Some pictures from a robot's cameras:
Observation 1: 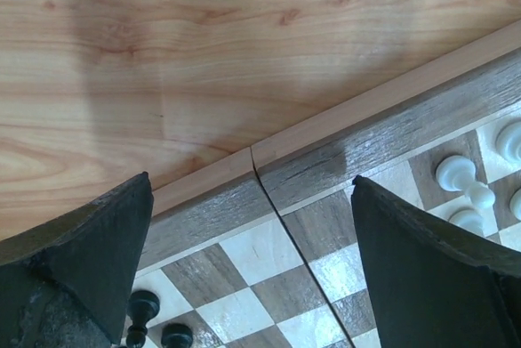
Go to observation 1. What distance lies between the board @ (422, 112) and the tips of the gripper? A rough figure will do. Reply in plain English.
The board @ (422, 112) lies roughly 7 cm from the fingertips.
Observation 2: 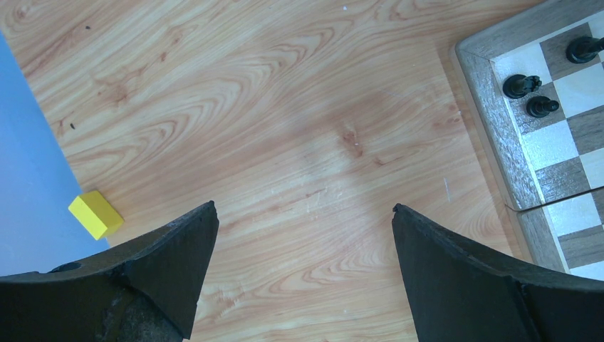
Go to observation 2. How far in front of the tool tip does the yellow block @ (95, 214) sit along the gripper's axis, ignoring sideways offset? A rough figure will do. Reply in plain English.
Moving straight along its axis, the tool tip reaches the level of the yellow block @ (95, 214) after 10 cm.
